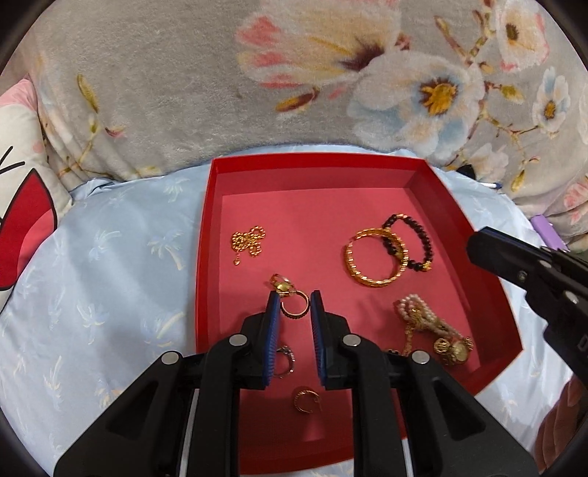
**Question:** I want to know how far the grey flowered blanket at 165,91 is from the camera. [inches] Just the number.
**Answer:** 7.7

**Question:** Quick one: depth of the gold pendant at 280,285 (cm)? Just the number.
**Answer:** 17.4

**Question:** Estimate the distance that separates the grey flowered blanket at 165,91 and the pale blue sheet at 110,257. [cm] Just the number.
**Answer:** 20.0

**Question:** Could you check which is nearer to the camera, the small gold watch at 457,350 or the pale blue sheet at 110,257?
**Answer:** small gold watch

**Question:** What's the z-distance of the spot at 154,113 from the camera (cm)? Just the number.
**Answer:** 21.6

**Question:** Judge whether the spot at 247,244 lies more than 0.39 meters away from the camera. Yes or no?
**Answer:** no

